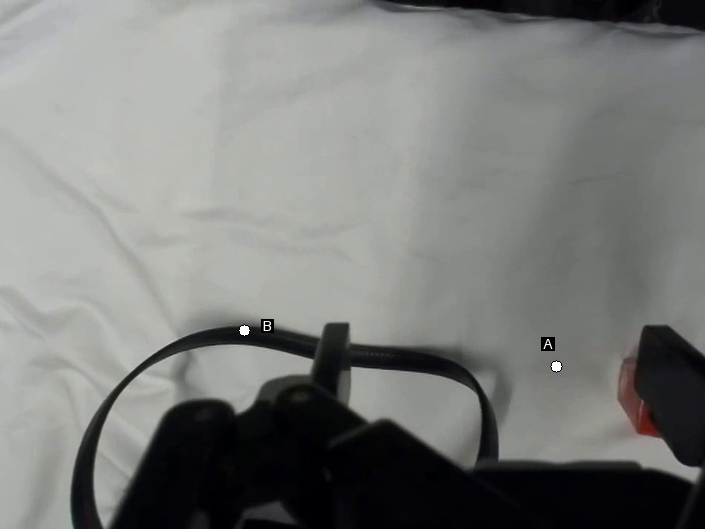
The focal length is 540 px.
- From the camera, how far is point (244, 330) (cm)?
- Along the camera's viewing axis, point (244, 330) is 34.7 centimetres out.
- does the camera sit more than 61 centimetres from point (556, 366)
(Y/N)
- N.
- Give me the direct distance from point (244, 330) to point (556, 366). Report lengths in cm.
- A string stretched from point (244, 330) to point (556, 366) would measure 19.2 centimetres.
